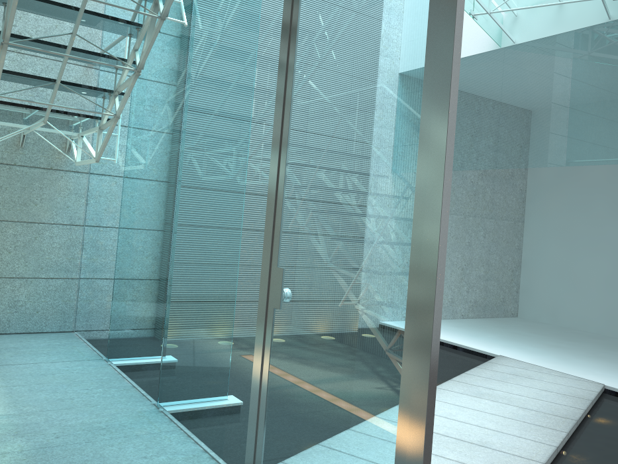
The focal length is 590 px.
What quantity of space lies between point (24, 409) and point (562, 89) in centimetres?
426

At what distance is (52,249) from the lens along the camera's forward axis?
4.39 metres

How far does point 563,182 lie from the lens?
7.06 metres

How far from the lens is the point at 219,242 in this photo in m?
2.48

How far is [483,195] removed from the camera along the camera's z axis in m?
7.03

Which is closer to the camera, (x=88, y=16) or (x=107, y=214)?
(x=88, y=16)

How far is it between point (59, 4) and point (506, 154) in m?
3.66

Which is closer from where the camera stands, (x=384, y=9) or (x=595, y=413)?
(x=384, y=9)

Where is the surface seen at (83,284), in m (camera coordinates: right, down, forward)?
(-1.67, 0.38, 4.38)

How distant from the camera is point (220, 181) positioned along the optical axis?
8.25ft

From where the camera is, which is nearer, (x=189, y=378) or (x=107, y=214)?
(x=189, y=378)

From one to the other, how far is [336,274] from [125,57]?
8.62 feet

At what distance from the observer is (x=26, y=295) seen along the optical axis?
170 inches

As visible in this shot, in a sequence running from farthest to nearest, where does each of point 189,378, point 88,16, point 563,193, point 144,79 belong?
point 563,193 → point 144,79 → point 88,16 → point 189,378

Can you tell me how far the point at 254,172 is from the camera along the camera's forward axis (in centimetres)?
227

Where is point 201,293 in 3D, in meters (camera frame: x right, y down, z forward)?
(-0.47, 0.27, 2.60)

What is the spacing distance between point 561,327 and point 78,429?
5.83 meters

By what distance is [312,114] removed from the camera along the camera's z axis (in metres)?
1.94

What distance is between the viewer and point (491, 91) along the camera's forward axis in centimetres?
517

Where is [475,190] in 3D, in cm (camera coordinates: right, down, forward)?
(199, -49, 696)

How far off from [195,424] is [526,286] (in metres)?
5.84

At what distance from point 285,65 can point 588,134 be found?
10.4 feet

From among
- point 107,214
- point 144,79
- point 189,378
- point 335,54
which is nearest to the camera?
point 335,54
